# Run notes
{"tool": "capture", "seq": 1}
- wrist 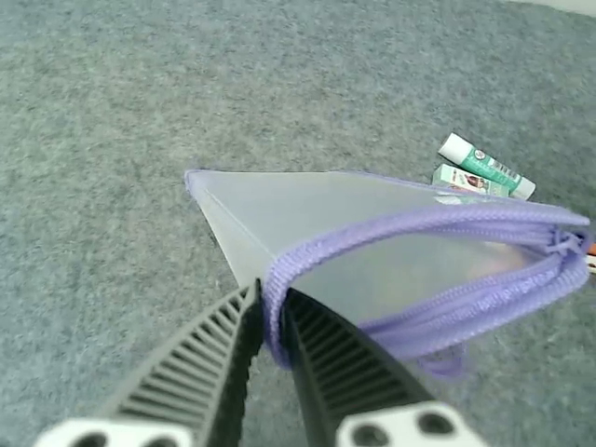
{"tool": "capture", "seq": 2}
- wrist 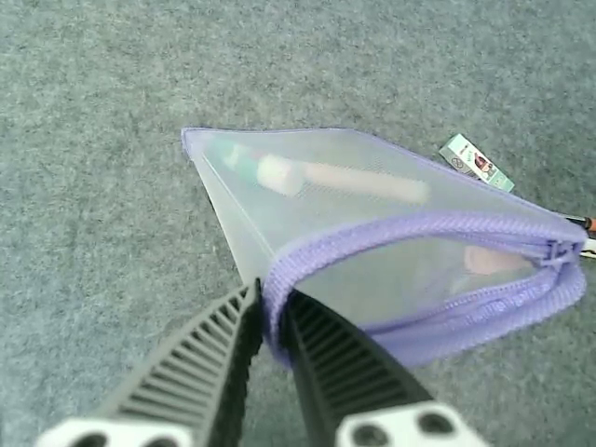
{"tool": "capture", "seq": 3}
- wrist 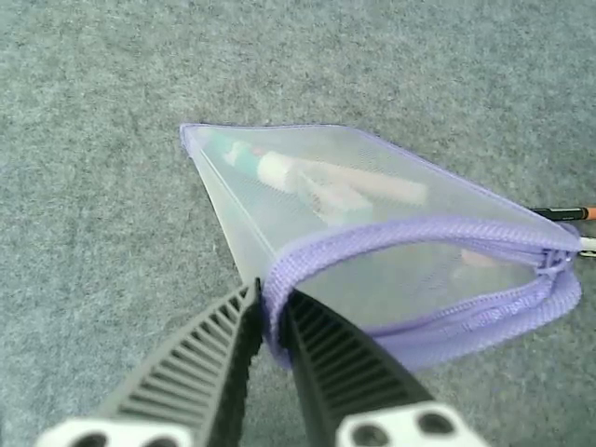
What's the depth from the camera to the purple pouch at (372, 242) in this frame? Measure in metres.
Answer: 0.129
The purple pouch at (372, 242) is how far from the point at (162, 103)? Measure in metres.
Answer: 0.227
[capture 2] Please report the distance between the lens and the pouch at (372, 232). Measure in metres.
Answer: 0.133
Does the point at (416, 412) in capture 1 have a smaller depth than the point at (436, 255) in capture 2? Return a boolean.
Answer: true
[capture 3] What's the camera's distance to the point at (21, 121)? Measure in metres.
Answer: 0.279
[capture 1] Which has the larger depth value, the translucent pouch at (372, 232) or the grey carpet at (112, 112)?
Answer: grey carpet
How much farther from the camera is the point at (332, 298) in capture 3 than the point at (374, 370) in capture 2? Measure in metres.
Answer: 0.174
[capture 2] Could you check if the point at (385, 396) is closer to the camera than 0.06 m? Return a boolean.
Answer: false
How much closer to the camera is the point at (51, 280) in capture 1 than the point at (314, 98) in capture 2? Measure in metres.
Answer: 0.060
